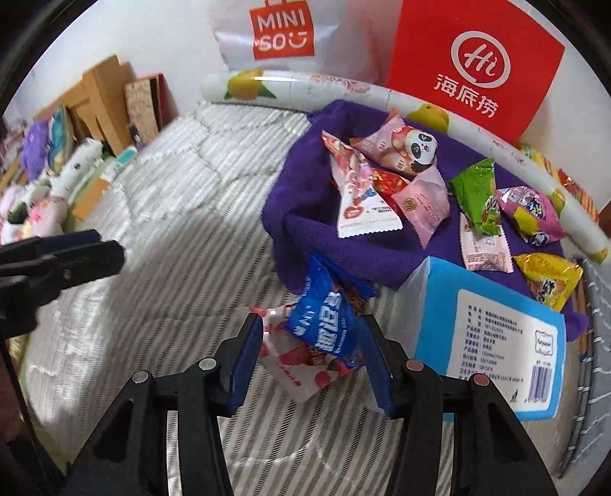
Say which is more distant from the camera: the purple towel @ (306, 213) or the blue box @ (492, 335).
The purple towel.
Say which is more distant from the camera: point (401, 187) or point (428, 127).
Point (428, 127).
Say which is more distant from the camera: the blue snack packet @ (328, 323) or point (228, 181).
Point (228, 181).
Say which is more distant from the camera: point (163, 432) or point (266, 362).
Point (266, 362).
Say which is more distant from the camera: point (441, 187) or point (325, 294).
Point (441, 187).
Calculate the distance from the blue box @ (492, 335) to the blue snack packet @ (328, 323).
9 cm.
